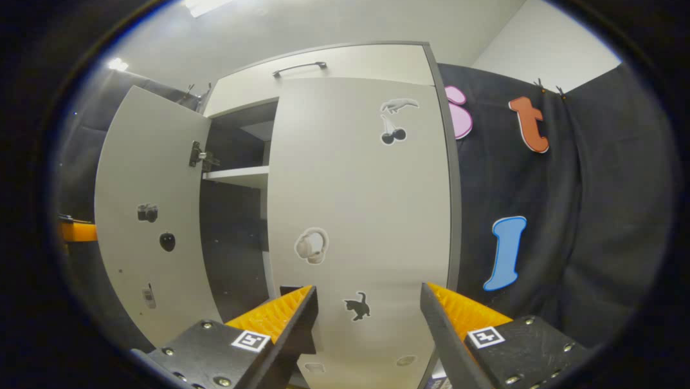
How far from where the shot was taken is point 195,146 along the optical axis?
13.85 inches

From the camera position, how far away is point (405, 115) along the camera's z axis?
26.3 cm

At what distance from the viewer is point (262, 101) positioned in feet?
1.19

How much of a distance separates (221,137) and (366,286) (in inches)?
19.63

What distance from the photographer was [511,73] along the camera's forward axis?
0.89 meters

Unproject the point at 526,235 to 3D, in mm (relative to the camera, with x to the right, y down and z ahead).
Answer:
(623, 156, 493)

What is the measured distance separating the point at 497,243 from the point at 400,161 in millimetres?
546

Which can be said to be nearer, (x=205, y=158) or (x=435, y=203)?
(x=435, y=203)

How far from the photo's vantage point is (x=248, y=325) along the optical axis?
83mm

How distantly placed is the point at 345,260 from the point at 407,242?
0.281 ft

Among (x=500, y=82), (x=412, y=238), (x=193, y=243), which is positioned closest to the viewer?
(x=412, y=238)

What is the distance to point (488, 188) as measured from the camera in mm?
533

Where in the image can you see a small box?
(434, 388)

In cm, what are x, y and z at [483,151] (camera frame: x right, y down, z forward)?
(43.4, -16.1, 53.8)

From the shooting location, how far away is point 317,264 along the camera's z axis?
0.25 m

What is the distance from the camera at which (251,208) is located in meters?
0.59

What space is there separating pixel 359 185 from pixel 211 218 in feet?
1.25

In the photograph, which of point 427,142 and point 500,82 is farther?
point 500,82
